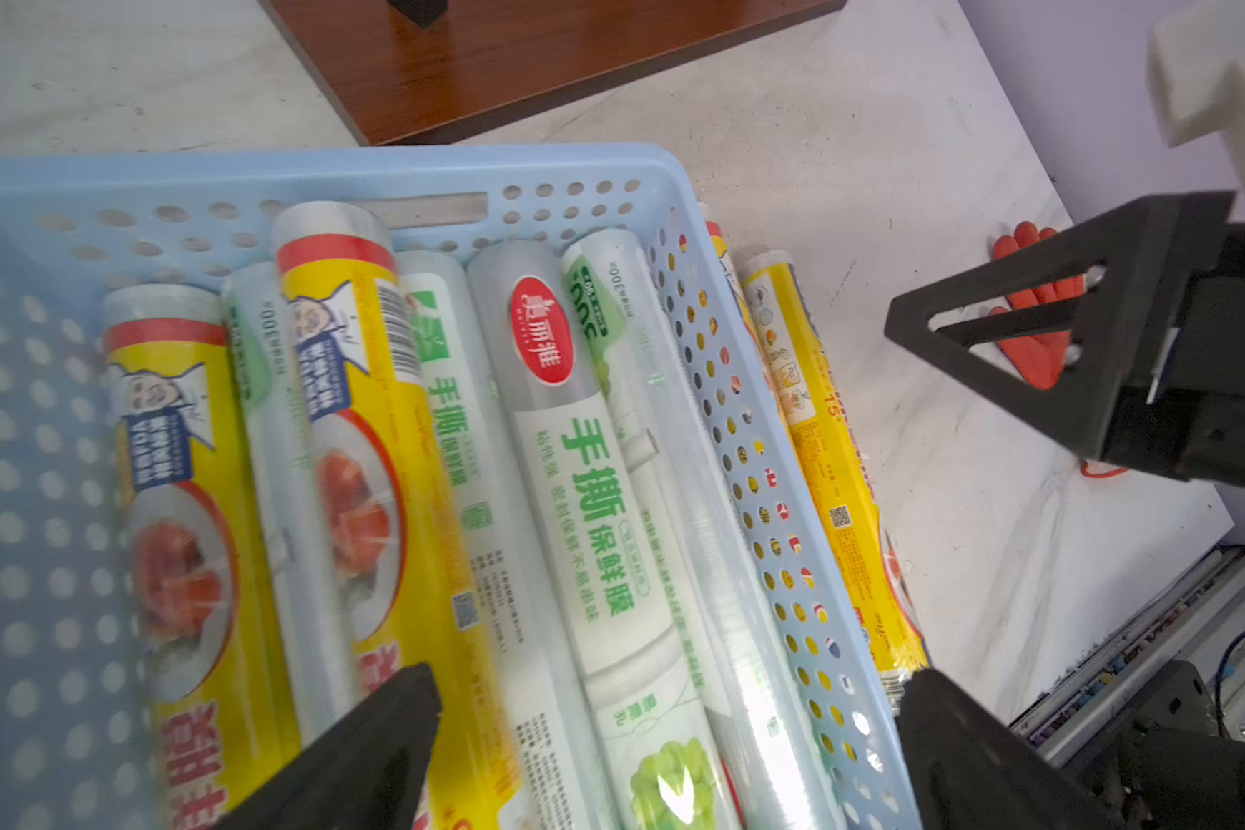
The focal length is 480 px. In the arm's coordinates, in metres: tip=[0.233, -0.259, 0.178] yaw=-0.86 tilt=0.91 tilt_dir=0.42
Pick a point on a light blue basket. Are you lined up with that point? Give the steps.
Light blue basket: pixel (111, 222)
Where the gripper would land if lowered straight down: (578, 662)
Offset right in the image ≈ -0.174 m
Offset up in the image ≈ 0.133 m
Image right, in the arm's axes = (cos(yaw), sin(yaw)) = (cos(-0.86), sin(-0.86)) = (0.652, -0.758)
Image up, in the arm's axes = (-sin(yaw), cos(yaw)) = (0.758, 0.652)
Move = offset right · image right + offset up · image up = -0.174 · (0.652, -0.758) + 0.133 · (0.758, 0.652) = (-0.013, 0.219) m
New position = tip + move = (0.233, -0.259) + (-0.013, 0.219) = (0.220, -0.040) m
Distance to move = √((-0.013)² + 0.219²) = 0.219 m
Lined up (within 0.02 m)? 0.219 ≥ 0.02, so no
